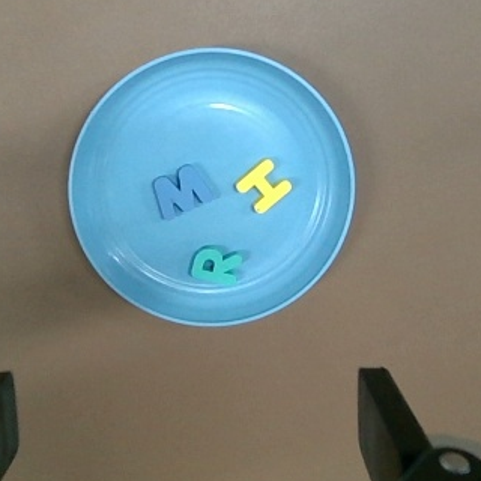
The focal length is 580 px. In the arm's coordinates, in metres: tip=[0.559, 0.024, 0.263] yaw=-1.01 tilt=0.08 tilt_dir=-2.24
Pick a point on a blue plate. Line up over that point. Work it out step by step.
Blue plate: pixel (169, 230)
Going straight down, the gripper lands at: (198, 182)
Gap right in the image ≈ -0.022 m
Gap up in the image ≈ -0.036 m
Image right, in the arm's axes = (cos(yaw), sin(yaw)) = (cos(-1.01), sin(-1.01)) = (0.532, -0.847)
Image up, in the arm's axes = (-sin(yaw), cos(yaw)) = (0.847, 0.532)
Move = gap right * image right + gap up * image up = -0.022 * (0.532, -0.847) + (-0.036) * (0.847, 0.532) = (-0.042, -0.001) m
Goal = tip + move = (0.559, 0.024) + (-0.042, -0.001) = (0.517, 0.023) m
Length of the move = sqrt((-0.042)^2 + (-0.001)^2) = 0.042 m
Lined up before moving (within 0.02 m)? 0.042 >= 0.02, so no
